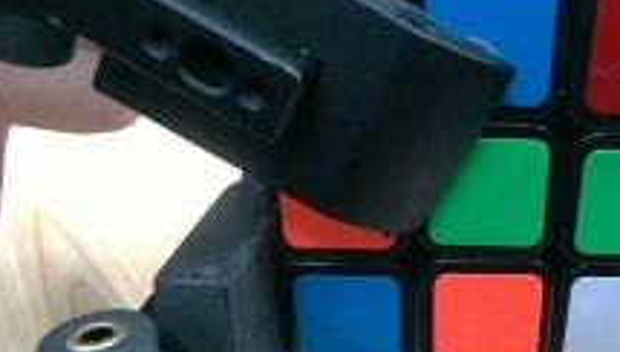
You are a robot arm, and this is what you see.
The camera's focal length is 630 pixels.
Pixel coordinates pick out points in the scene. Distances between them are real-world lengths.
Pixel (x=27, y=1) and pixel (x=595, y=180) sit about 6.3 cm from each other.
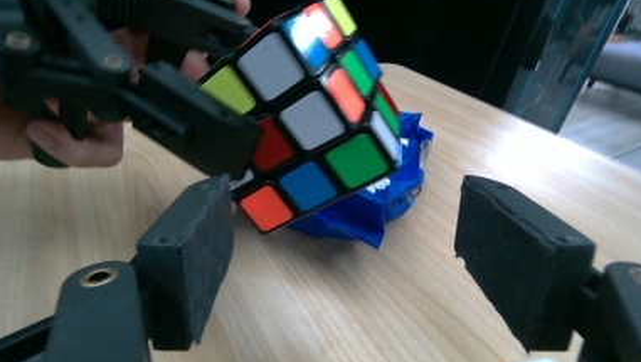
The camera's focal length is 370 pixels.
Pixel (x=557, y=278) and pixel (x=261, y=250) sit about 18.9 cm from each other.
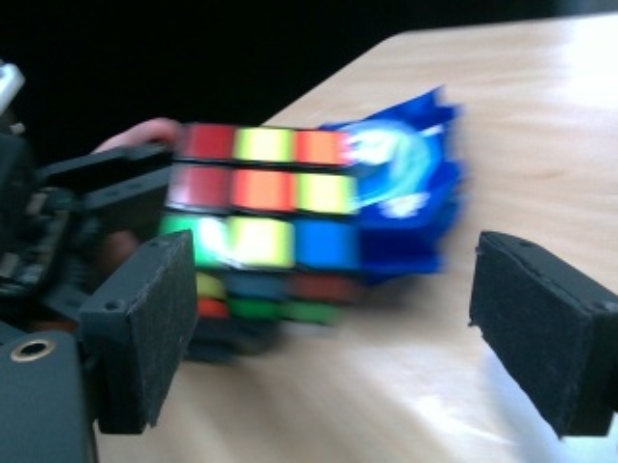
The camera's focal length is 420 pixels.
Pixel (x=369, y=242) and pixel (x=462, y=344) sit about 6.8 cm from each other.
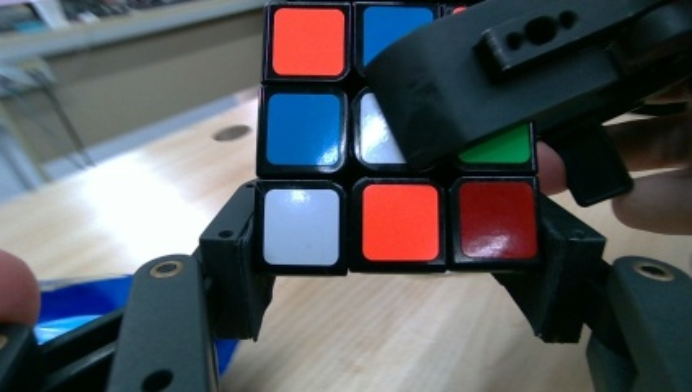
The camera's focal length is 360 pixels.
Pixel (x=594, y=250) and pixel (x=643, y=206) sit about 7.5 cm from each other.
